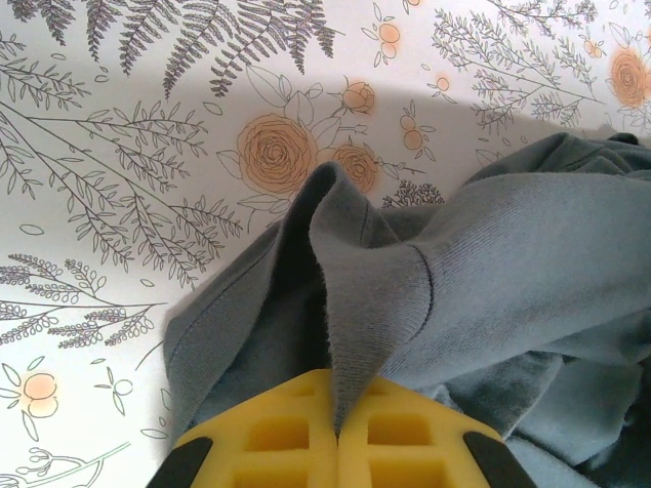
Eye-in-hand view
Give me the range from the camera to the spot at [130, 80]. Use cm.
17.3 cm.
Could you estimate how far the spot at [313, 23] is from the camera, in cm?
20.6 cm.
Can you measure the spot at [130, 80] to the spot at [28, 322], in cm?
10.8 cm or so.
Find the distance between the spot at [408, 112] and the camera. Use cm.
Roughly 22.5 cm.
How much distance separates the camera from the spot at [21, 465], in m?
Close to 0.152 m.
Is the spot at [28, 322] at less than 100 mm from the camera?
No
